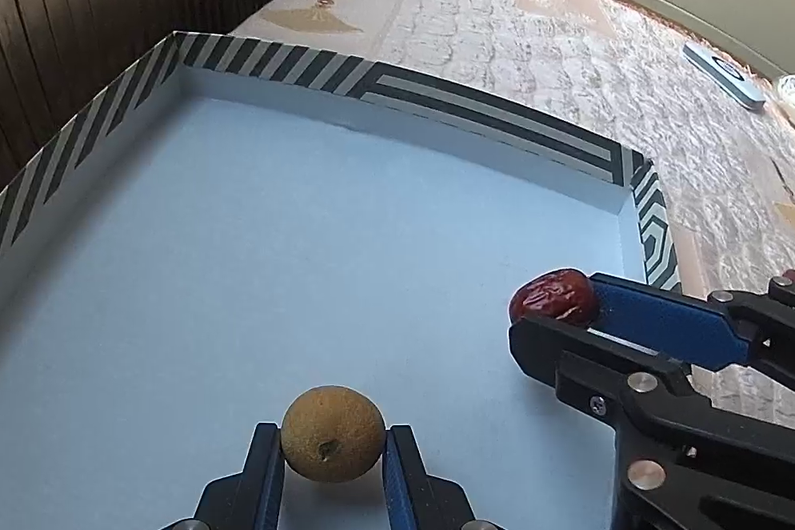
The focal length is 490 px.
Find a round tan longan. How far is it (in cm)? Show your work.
Position in the image: (334, 431)
Edge pixels: (281, 434), (384, 434)
Span in pixels = 384 - 281 = 103 px
Actual span ≈ 2.5 cm
Distance from the camera = focal length × actual span / span in pixels = 490 × 2.5 / 103 = 11.9 cm
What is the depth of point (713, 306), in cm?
10.5
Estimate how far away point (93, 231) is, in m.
0.17
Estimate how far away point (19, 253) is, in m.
0.15
